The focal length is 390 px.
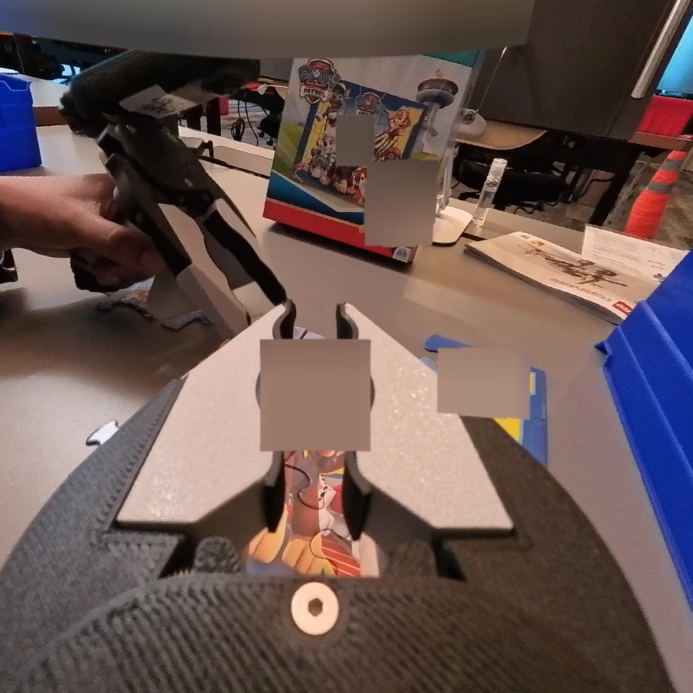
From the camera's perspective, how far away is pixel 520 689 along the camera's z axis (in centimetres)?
4.6

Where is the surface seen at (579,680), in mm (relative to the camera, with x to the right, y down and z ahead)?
(26, 38, 47)

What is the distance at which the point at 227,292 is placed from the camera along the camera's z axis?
232mm

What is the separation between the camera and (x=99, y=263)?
253 millimetres

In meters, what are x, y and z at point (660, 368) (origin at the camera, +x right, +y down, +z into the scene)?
(0.203, 0.013, 0.272)

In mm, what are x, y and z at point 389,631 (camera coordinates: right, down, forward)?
(5, 35, 49)

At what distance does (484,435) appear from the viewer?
0.083m

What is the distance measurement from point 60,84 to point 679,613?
4.666ft

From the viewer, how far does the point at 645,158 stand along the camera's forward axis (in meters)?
2.013

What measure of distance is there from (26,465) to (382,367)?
193mm

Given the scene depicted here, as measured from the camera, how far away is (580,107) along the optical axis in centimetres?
37.3

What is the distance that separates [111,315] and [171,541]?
0.903 feet

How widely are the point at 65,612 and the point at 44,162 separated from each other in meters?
0.696

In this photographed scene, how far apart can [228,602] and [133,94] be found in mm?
262

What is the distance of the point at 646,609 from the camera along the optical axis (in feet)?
0.604

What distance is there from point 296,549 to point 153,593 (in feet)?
0.448

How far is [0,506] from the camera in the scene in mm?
164

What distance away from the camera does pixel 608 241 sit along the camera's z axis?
1.960ft
